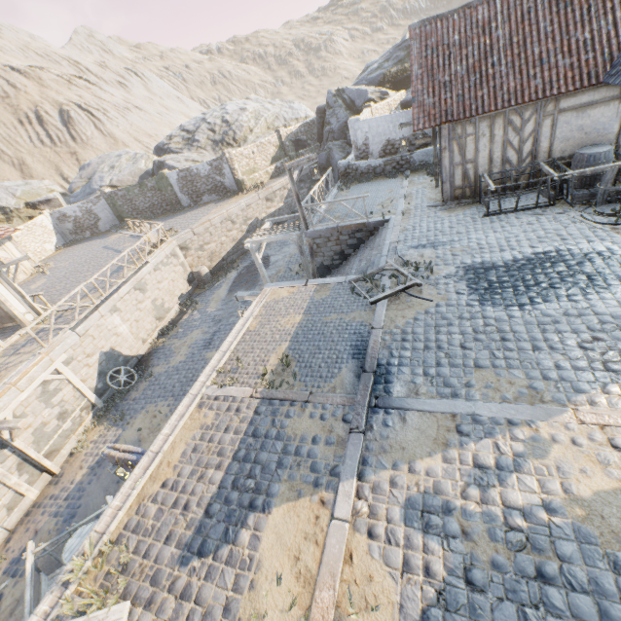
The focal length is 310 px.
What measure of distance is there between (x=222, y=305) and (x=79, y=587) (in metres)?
14.4

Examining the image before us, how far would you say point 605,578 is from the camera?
11.3ft

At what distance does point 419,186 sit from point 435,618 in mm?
15619

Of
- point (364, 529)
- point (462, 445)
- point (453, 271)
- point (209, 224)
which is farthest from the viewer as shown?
point (209, 224)

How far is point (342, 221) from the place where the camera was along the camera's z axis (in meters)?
13.8

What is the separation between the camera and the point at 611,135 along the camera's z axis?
1001 cm

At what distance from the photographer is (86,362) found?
13.3m

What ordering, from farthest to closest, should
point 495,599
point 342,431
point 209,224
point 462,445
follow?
point 209,224 → point 342,431 → point 462,445 → point 495,599

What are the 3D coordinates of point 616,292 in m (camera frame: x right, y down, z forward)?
(6.50, -0.38, 6.61)

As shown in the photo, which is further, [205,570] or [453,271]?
[453,271]

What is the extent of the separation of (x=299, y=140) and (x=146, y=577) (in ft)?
104

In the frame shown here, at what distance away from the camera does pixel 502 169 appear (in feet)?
37.3

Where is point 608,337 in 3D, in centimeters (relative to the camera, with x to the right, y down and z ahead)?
(558, 50, 582)

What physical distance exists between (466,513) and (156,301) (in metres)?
17.7

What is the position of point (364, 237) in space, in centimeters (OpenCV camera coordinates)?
(244, -332, 1408)

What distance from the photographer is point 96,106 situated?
52.5 meters

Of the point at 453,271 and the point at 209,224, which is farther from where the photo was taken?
the point at 209,224

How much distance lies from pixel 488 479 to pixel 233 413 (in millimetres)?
4929

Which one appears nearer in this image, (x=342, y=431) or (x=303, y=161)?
(x=342, y=431)

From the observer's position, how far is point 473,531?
4.11 m

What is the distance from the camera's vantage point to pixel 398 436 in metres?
5.43

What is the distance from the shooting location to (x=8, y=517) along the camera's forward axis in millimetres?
10016

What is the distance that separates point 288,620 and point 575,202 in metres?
12.6
